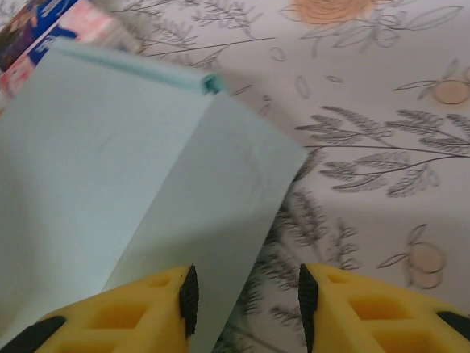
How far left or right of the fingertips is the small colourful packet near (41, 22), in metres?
Something like 0.129m to the left.

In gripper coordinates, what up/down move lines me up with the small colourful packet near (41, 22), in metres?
You'd move 0.067m up.

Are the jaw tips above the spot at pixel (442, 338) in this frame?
Yes.

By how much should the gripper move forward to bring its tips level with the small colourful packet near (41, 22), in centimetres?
Looks like 14.6cm.

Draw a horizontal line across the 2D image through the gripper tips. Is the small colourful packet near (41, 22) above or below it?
In the 2D image, the small colourful packet near (41, 22) is above the gripper tips.

